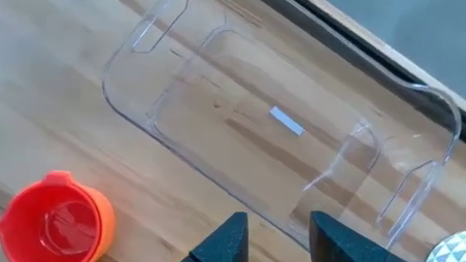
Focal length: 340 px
the orange cup near (55, 225) distance (gripper tips) - 28.6 centimeters
